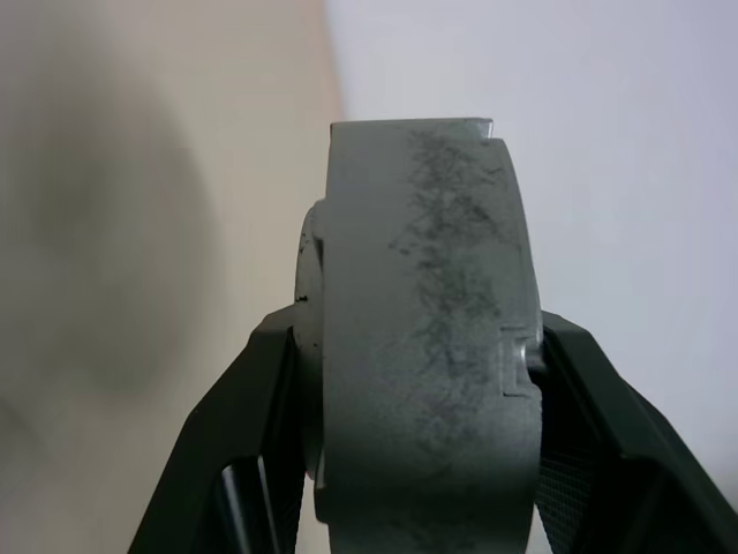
| distance from camera to the point at (570, 458) | 6.6 cm |
| the point at (474, 339) depth value | 6.3 cm |
| the point at (196, 421) → the point at (570, 458) length | 5.4 cm |
| sensor-to-point at (383, 369) distance | 6.2 cm |
| estimated depth of the point at (460, 517) | 6.3 cm |
| depth to the point at (471, 528) | 6.4 cm |
| sensor-to-point at (359, 426) distance | 6.2 cm |
